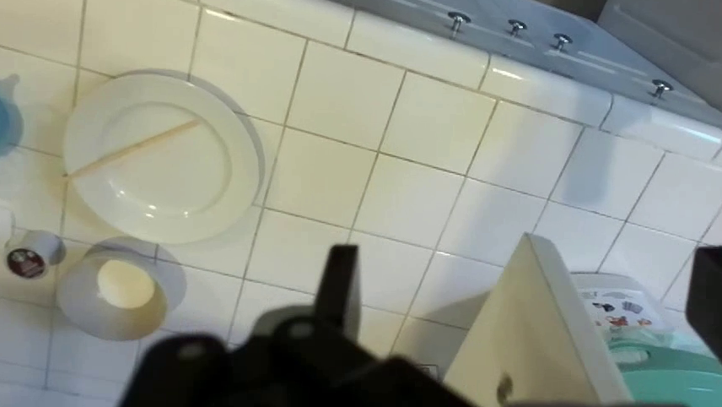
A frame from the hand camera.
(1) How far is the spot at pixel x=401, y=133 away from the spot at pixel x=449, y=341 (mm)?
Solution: 323mm
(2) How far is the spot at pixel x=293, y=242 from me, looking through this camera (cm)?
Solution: 78.7cm
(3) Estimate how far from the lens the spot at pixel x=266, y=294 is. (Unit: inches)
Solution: 32.5in
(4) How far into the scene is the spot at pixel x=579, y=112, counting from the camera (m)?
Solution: 0.699m
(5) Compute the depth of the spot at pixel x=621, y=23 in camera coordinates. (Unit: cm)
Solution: 132.0cm
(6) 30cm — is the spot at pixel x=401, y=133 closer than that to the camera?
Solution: Nope
